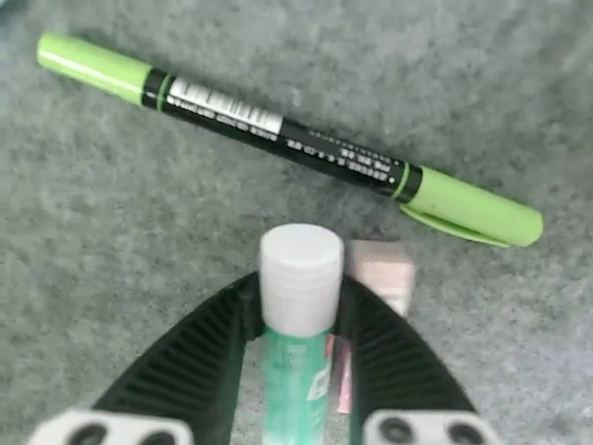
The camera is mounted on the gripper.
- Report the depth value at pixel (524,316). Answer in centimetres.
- About 15cm from the camera.
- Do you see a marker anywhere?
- Yep
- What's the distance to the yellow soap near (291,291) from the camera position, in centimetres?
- I don't see any yellow soap in this image.
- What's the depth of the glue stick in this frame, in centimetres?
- Maybe 10cm.
